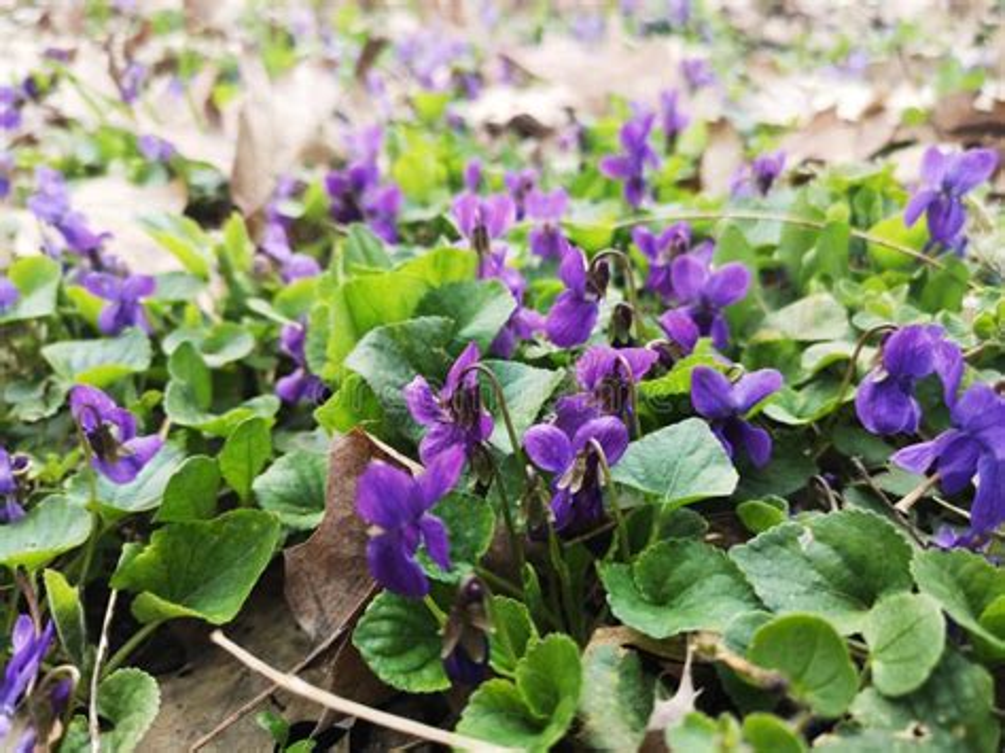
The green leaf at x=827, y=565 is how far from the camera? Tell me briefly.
Somewhere near 24.2 cm.
